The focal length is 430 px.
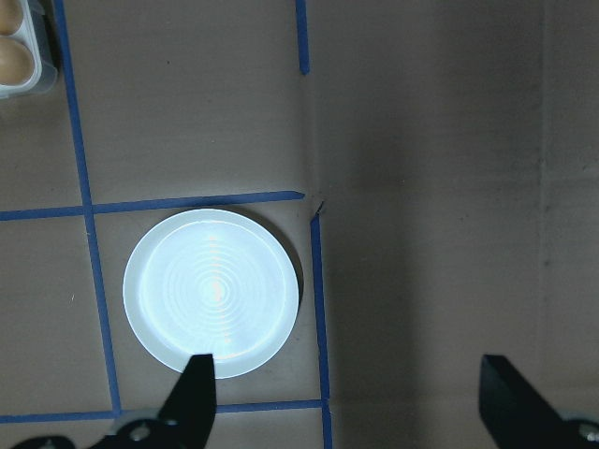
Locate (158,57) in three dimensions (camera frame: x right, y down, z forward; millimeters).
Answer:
(-143, -166, 428)

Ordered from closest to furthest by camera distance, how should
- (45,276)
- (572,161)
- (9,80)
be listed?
(9,80)
(572,161)
(45,276)

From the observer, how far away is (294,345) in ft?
1.548

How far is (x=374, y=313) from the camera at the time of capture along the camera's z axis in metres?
0.464

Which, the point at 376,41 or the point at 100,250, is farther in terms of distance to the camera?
the point at 100,250

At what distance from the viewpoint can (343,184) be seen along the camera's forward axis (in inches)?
17.44

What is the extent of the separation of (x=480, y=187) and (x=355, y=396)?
0.262 metres

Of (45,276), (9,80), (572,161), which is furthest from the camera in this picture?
(45,276)

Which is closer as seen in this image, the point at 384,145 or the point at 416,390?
the point at 384,145

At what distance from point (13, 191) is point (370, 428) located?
0.463 m

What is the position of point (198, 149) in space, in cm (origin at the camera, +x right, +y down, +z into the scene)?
(-10.7, -7.7, 44.1)

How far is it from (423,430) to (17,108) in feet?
1.813

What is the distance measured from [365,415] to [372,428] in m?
0.018

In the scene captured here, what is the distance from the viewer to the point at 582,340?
46.2 centimetres

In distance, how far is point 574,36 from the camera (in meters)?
0.414

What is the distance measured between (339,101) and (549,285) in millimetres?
292

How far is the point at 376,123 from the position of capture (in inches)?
17.03

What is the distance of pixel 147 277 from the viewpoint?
455 millimetres

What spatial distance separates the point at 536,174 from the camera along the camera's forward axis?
0.436m

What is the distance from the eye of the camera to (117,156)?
44.5 cm

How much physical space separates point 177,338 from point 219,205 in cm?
15.2

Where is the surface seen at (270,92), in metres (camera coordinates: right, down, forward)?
(-0.033, -0.132, 0.431)
